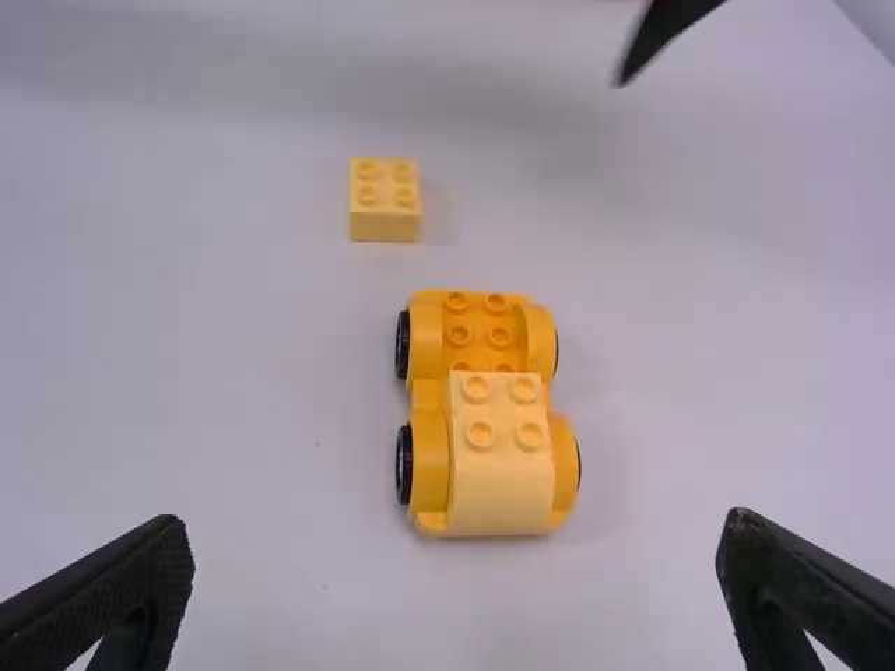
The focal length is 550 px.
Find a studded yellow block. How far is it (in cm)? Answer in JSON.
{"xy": [383, 185], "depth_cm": 24.8}
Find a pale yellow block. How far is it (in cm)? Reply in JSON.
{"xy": [501, 455], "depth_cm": 16.8}
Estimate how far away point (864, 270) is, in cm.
30.2
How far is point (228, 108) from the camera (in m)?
0.288
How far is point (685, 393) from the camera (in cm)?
23.9
